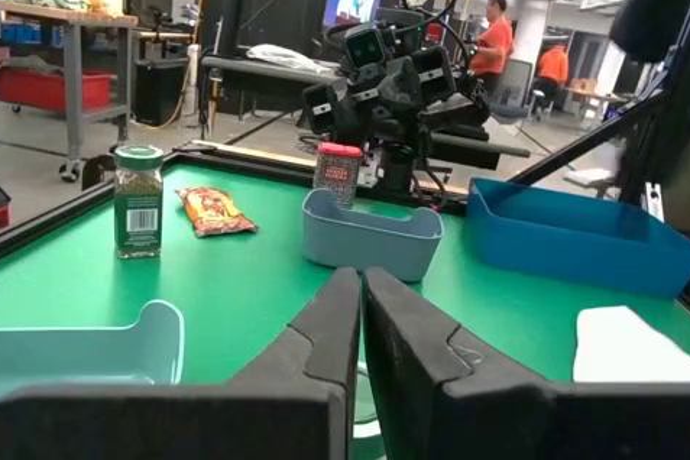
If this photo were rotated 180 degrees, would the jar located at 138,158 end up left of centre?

no

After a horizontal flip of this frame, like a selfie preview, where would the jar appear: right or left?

right

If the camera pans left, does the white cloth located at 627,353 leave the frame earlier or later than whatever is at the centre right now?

earlier

